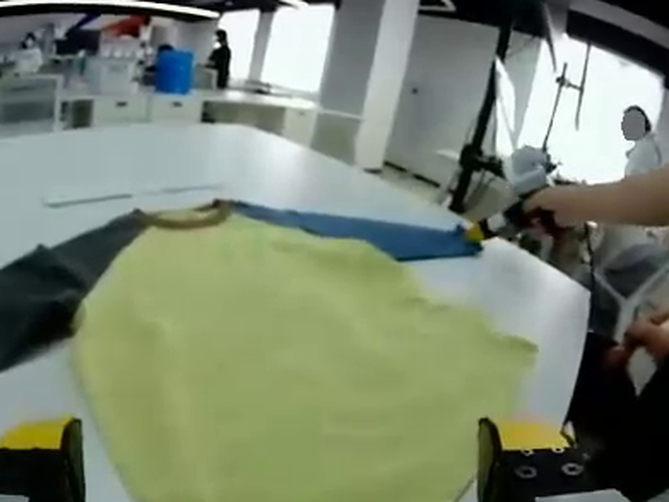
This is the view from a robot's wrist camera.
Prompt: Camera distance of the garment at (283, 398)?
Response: approximately 22.0 cm

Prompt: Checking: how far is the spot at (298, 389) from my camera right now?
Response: approximately 23.0 cm

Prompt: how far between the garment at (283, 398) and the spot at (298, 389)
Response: approximately 1.4 cm

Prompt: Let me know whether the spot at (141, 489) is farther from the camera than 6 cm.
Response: yes

